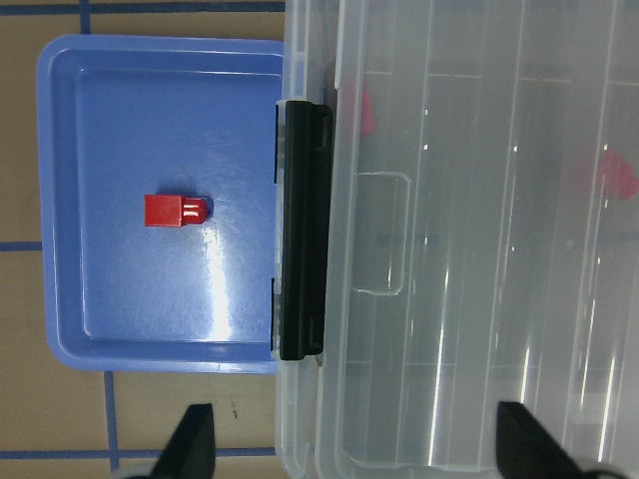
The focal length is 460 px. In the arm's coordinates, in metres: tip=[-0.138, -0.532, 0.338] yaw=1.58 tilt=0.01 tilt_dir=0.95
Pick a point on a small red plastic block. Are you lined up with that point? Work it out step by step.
Small red plastic block: at (165, 210)
Spot straight below the gripper: (330, 260)
Offset right in the image: about -0.161 m
Offset up in the image: about 0.057 m
Image right, in the arm's axes = (cos(yaw), sin(yaw)) = (cos(1.58), sin(1.58)) = (-0.009, 1.000)
Image up, in the arm's axes = (-sin(yaw), cos(yaw)) = (-1.000, -0.009)
Move = offset right * image right + offset up * image up = -0.161 * (-0.009, 1.000) + 0.057 * (-1.000, -0.009) = (-0.056, -0.162) m
New position = tip + move = (-0.138, -0.532) + (-0.056, -0.162) = (-0.194, -0.694) m
Length of the move = sqrt((-0.056)^2 + (-0.162)^2) = 0.171 m
Lined up (within 0.02 m)? 0.171 >= 0.02, so no
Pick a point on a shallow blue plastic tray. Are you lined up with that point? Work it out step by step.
Shallow blue plastic tray: at (143, 115)
Spot straight below the gripper: (330, 260)
Offset right in the image: about -0.190 m
Offset up in the image: about 0.153 m
Image right, in the arm's axes = (cos(yaw), sin(yaw)) = (cos(1.58), sin(1.58)) = (-0.009, 1.000)
Image up, in the arm's axes = (-sin(yaw), cos(yaw)) = (-1.000, -0.009)
Move = offset right * image right + offset up * image up = -0.190 * (-0.009, 1.000) + 0.153 * (-1.000, -0.009) = (-0.151, -0.191) m
New position = tip + move = (-0.138, -0.532) + (-0.151, -0.191) = (-0.289, -0.723) m
Length of the move = sqrt((-0.151)^2 + (-0.191)^2) = 0.243 m
Lined up (within 0.02 m)? 0.243 >= 0.02, so no
